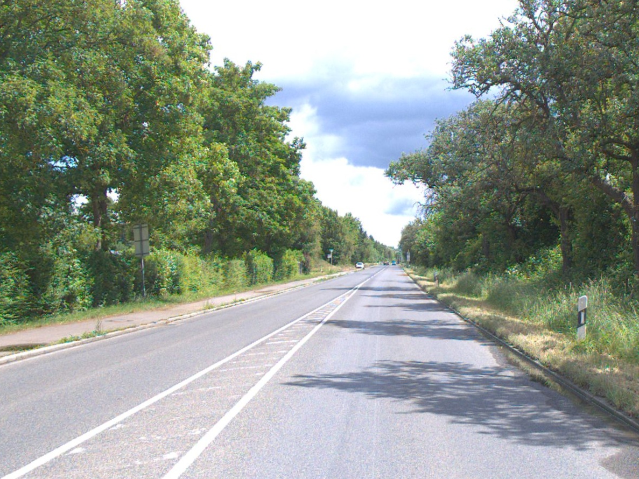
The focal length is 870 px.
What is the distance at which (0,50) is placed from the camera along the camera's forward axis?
23.5m

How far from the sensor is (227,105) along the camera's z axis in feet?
167

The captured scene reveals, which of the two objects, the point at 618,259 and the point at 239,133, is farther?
the point at 239,133

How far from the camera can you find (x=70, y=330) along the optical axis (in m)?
22.5

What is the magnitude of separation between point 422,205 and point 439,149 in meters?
24.4

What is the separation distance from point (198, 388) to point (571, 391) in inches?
199

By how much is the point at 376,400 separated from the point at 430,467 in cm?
322

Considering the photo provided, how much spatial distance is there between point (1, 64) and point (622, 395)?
65.6 feet

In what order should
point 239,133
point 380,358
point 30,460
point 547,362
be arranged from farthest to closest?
point 239,133
point 380,358
point 547,362
point 30,460

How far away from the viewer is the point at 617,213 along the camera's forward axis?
27.2m

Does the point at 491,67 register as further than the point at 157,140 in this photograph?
No

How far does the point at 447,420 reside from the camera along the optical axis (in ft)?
28.1

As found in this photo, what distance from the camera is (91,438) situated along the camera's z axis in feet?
26.1

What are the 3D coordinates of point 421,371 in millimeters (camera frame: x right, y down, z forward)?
(1495, 1845, 12672)

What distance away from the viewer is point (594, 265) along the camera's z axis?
2718 cm

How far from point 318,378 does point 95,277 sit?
2055 cm

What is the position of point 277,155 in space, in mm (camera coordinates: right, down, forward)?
(-3073, -5903, 65231)

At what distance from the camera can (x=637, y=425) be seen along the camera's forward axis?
8340mm

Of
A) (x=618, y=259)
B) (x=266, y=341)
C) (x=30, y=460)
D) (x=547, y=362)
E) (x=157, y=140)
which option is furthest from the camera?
(x=157, y=140)

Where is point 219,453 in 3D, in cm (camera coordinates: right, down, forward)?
(-81, 166, 714)

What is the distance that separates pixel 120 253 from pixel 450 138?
25.3 m

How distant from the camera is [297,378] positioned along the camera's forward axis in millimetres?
11816

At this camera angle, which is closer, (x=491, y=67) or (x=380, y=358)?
(x=380, y=358)
